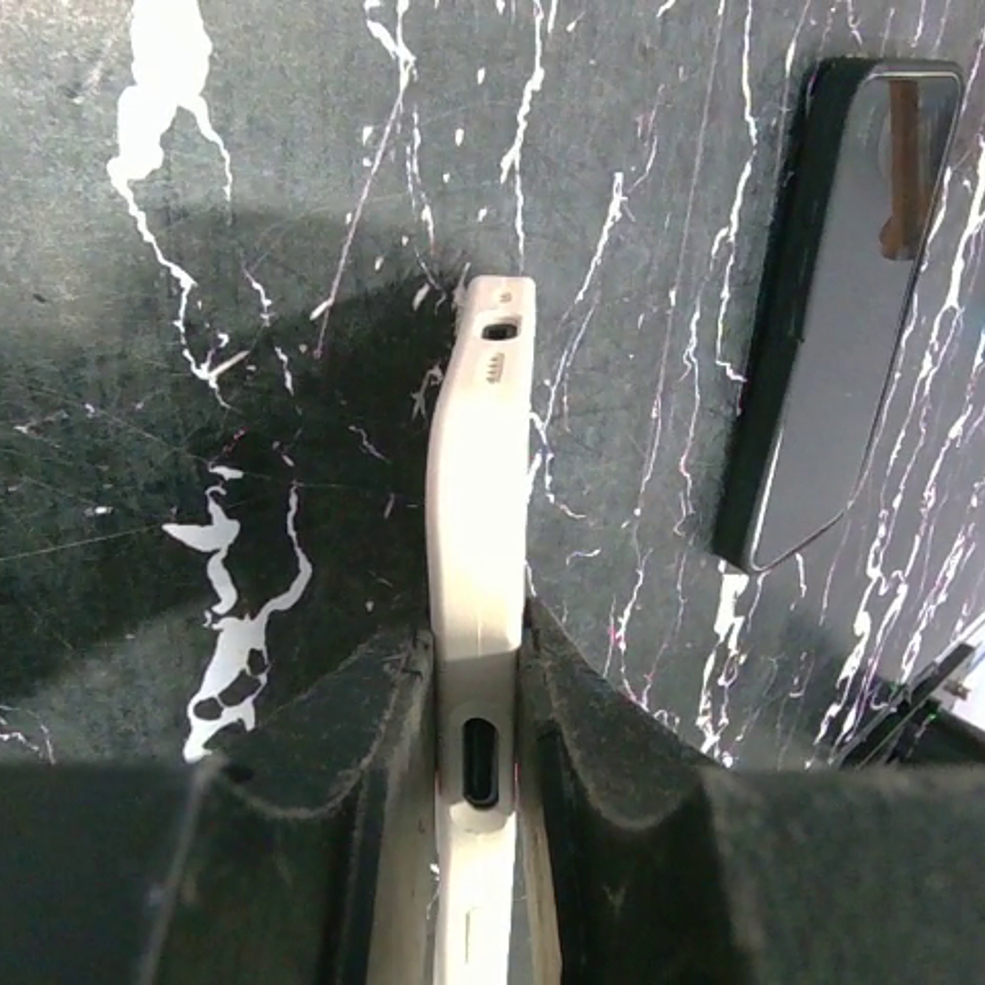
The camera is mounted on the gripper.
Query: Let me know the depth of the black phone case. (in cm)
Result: 26.7 centimetres
